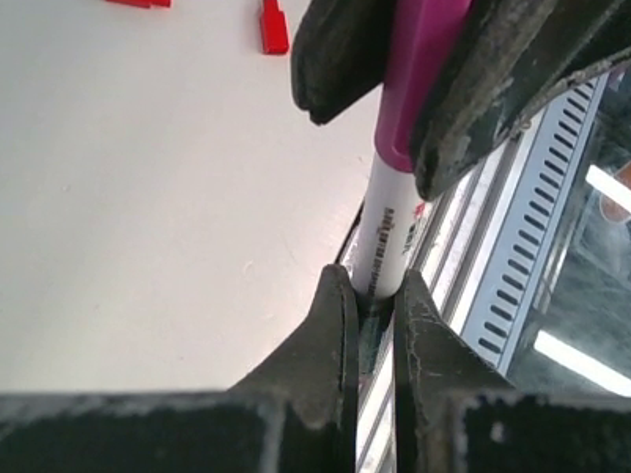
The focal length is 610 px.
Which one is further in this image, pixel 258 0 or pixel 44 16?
pixel 258 0

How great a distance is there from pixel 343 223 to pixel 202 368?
11.1 cm

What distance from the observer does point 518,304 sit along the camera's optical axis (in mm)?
389

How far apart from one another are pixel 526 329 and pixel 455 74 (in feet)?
1.166

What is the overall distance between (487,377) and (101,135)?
28.9cm

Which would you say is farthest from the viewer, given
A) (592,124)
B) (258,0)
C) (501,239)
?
(592,124)

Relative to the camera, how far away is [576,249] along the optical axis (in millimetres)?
409

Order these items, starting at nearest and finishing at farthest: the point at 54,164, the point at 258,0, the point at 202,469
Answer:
1. the point at 202,469
2. the point at 54,164
3. the point at 258,0

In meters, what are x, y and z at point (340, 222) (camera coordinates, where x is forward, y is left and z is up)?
(0.361, -0.015, 0.009)

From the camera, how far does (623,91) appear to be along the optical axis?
444mm

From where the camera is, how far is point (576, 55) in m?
0.083

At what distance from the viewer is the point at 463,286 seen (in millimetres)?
379

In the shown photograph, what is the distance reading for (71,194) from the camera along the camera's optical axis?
0.320m

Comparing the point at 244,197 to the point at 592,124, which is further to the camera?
the point at 592,124

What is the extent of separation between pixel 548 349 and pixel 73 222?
0.293 meters

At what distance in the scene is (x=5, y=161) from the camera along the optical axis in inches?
12.32

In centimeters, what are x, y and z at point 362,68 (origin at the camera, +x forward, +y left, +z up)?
(7.8, -0.6, 2.2)

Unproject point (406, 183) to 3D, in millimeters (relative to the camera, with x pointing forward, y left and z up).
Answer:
(97, -15, 9)

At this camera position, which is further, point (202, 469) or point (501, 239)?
point (501, 239)

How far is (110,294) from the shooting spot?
1.047ft

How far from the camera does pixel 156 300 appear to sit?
32.5 cm

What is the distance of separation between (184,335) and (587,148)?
304mm

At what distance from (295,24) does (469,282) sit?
192mm
